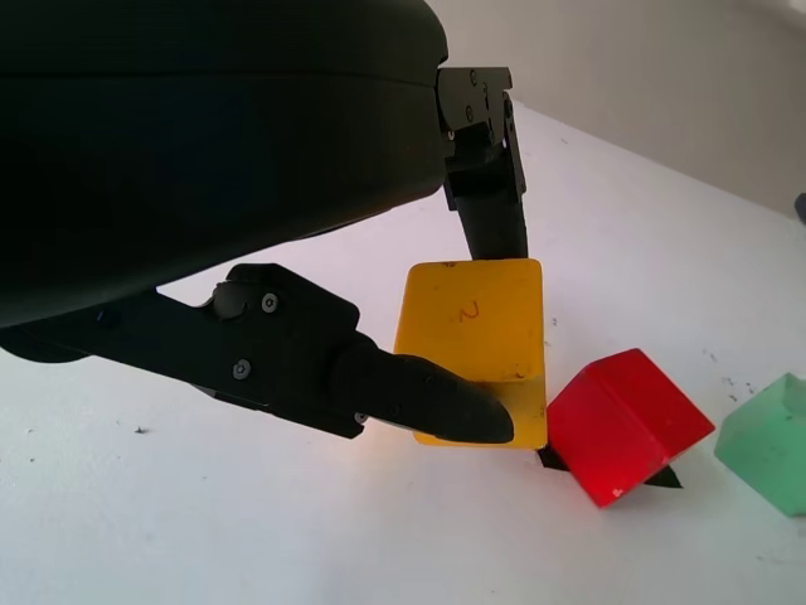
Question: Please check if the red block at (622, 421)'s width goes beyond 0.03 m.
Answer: yes

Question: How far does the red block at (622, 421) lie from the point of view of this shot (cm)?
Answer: 20.7 cm

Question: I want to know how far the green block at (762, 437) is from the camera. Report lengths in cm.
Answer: 26.5 cm

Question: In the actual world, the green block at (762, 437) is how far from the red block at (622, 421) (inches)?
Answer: 4.7 in

